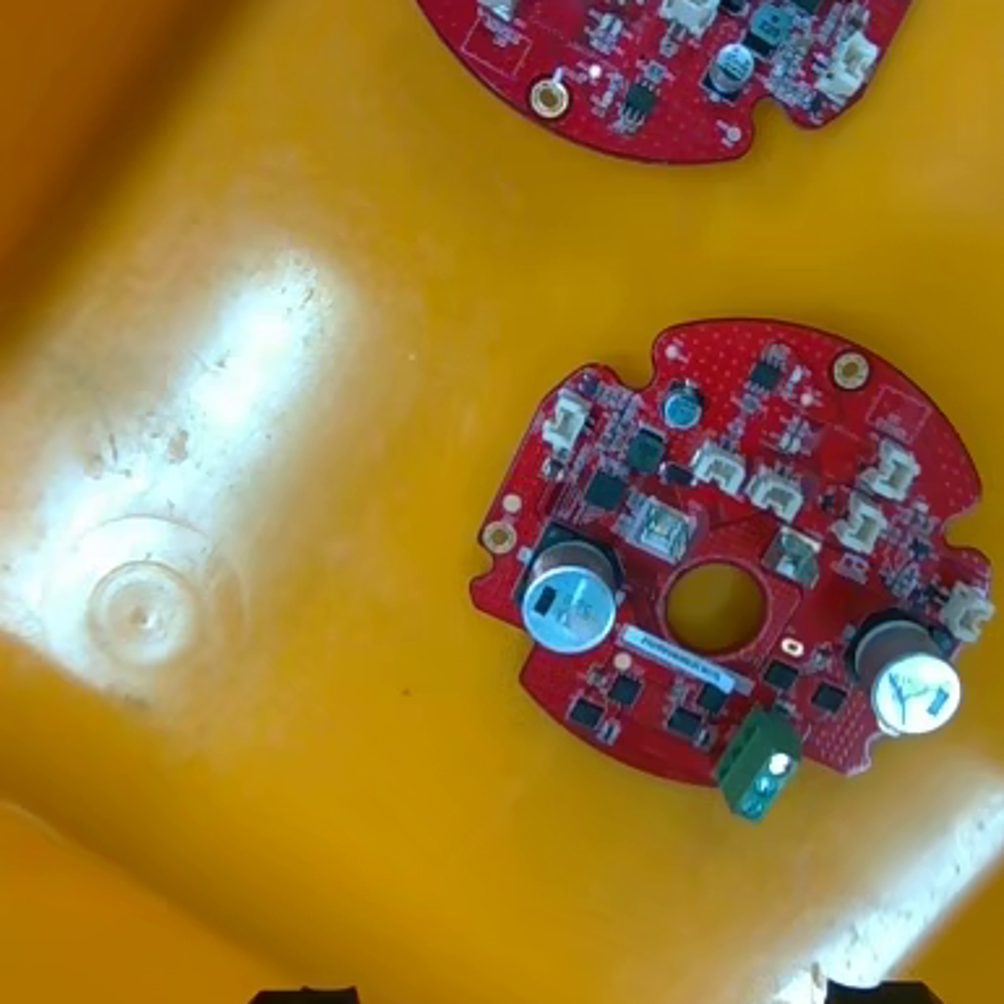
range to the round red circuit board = 18.8 cm
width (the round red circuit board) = 9.2 cm
